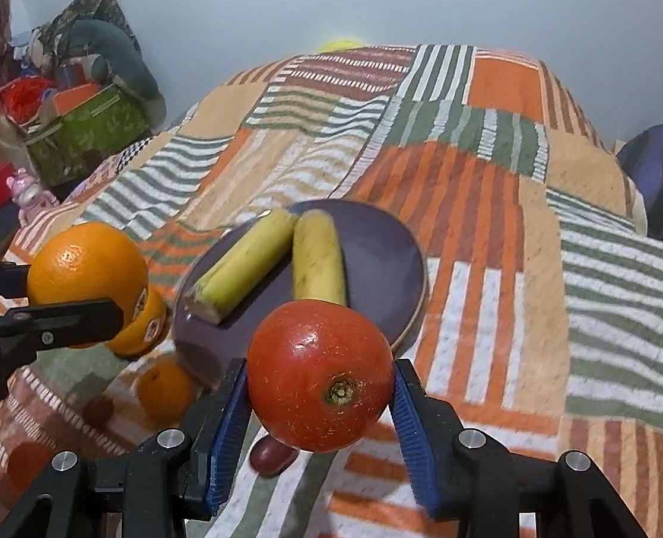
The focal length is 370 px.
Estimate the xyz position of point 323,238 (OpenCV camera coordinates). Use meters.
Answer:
(-0.005, -0.022, 0.263)

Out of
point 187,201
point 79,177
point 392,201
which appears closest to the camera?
point 392,201

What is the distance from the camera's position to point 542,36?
92.4cm

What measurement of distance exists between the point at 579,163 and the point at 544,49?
0.977m

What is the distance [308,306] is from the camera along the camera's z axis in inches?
4.34

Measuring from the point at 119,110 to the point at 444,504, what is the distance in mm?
1766

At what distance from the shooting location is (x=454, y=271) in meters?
0.262

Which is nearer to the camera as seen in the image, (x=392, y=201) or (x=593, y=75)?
(x=392, y=201)

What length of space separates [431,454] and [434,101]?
49.3cm

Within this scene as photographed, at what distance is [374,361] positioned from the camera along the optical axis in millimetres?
101

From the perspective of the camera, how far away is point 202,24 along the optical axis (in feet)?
3.857

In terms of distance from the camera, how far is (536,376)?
19.4 cm

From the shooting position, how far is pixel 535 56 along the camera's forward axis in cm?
98.5

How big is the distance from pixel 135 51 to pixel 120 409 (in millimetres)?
1622

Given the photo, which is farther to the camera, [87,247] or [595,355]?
[595,355]

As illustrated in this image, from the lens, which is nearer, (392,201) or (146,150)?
(392,201)

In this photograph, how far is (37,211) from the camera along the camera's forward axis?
0.776 metres

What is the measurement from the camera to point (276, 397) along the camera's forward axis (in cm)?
9.5

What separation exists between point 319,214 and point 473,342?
0.491 ft

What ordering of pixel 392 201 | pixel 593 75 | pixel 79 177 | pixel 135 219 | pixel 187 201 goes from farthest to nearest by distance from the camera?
pixel 79 177, pixel 593 75, pixel 187 201, pixel 135 219, pixel 392 201

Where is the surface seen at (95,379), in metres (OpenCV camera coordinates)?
(-0.188, 0.087, 0.239)

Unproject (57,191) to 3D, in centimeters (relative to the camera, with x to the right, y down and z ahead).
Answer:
(-128.2, -38.0, 135.2)

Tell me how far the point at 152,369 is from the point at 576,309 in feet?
0.959
